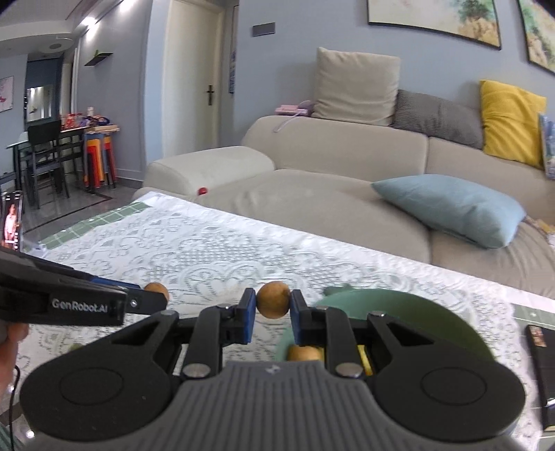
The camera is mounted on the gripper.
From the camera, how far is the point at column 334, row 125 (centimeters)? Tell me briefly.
Roughly 119.7 cm.
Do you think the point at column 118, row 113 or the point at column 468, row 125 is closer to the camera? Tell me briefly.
The point at column 468, row 125 is closer to the camera.
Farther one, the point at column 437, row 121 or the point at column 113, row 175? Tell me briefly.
I'd go with the point at column 113, row 175.
